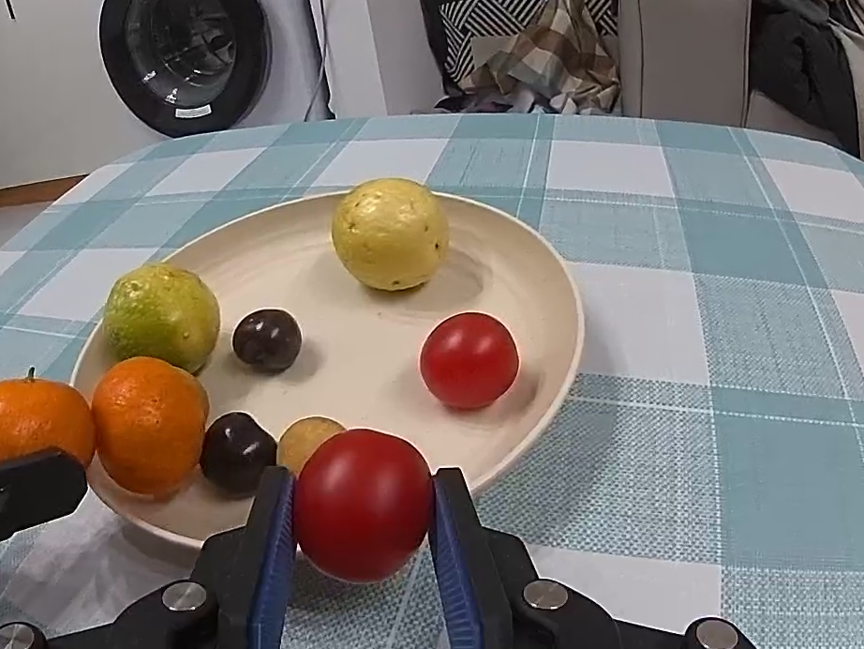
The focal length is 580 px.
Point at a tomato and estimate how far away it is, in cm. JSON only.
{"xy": [363, 504], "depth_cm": 10.5}
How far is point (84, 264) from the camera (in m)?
0.350
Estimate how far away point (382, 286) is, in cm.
24.0
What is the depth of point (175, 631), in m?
0.071
